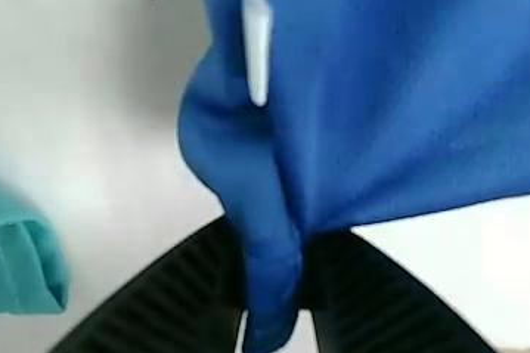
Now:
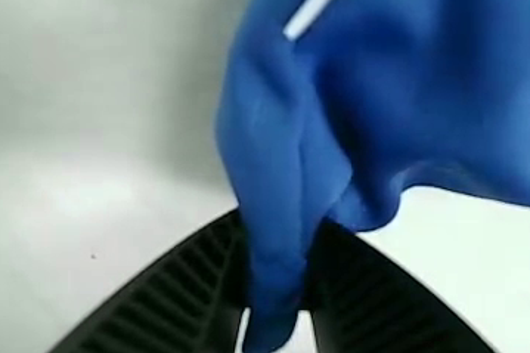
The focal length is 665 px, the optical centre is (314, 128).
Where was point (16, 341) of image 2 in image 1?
[37, 89]
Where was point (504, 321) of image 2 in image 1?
out of view
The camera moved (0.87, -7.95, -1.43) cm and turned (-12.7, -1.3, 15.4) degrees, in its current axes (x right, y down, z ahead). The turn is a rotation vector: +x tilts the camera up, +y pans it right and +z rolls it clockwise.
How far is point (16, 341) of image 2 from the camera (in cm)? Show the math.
Match in image 1: (37, 89)
Lens distortion: small
Without the rotation = (37, 89) rotated by (12.7, 1.3, -15.4) degrees = (27, 15)
Parallax in y = 15 - 341 = -326 px
Pixels from centre = 15 - 128 = -113 px
Depth = (focal length · move down - pixels from centre · move ahead) / parallax = (665 · (-7.95) - (-113) · (-1.43)) / (-326) = (-5286.75 - 161.59) / (-326) = -5448.34 / (-326) = 16.7 cm
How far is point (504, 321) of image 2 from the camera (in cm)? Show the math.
Match in image 1: out of view, so can't triangulate
Depth ≈ 18.9 cm
